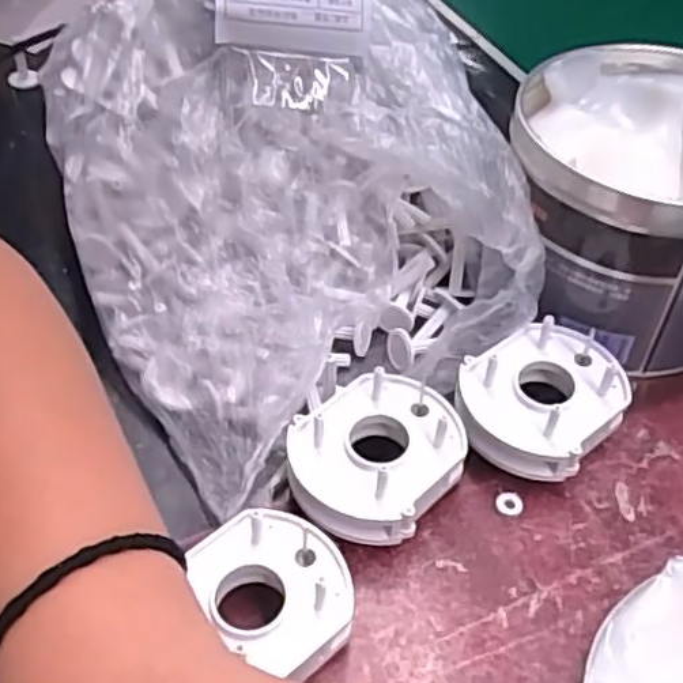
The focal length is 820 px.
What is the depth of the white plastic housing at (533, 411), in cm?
35.6
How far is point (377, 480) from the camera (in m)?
0.319
